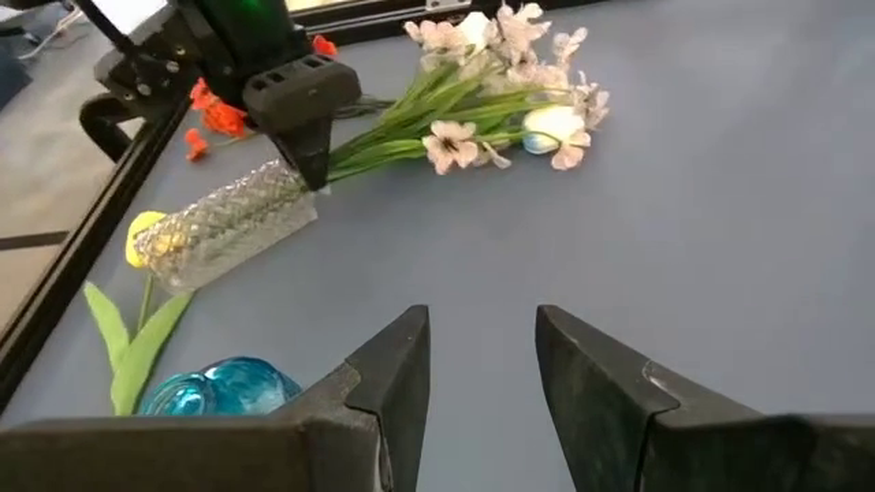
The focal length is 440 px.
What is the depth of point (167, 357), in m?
0.303
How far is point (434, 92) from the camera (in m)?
0.335
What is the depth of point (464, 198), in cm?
33.9
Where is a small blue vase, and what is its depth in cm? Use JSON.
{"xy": [238, 387], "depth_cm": 18.1}
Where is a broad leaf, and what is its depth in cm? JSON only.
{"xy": [134, 368], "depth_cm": 29.5}
